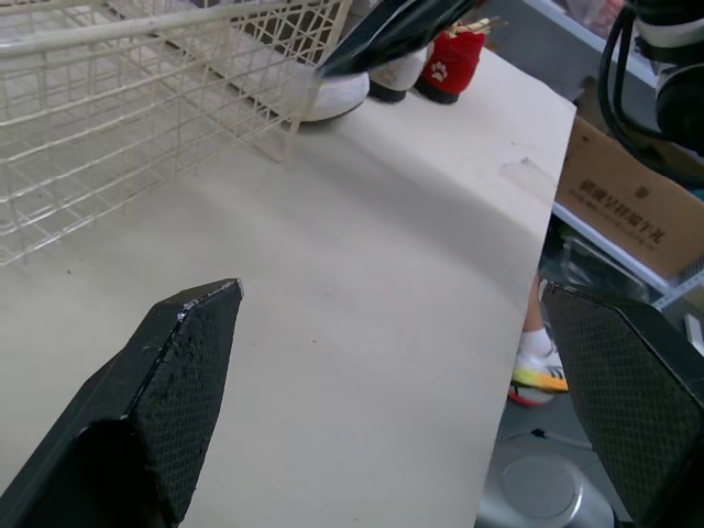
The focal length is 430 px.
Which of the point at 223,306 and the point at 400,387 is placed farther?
the point at 400,387

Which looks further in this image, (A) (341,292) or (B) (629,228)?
(B) (629,228)

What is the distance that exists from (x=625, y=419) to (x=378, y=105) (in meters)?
0.357

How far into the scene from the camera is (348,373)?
204mm

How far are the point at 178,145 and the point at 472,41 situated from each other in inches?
11.84

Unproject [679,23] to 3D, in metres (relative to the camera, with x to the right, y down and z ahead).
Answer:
(0.175, -0.131, 0.232)

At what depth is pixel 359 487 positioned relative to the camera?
17.2 cm

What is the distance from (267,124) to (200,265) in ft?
0.394

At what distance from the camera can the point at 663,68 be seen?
0.835 feet

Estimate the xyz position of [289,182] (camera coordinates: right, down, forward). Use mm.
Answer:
(-41, -52, 271)

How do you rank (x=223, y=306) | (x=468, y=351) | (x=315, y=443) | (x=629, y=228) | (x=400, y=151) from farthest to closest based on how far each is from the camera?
(x=629, y=228)
(x=400, y=151)
(x=468, y=351)
(x=315, y=443)
(x=223, y=306)

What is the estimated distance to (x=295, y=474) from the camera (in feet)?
0.544

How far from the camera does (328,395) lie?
192 mm

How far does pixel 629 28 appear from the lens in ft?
0.894

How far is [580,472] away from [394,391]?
24.2cm

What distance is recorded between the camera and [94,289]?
7.08 inches

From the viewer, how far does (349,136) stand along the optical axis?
331 mm

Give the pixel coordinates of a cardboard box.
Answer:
(633, 193)
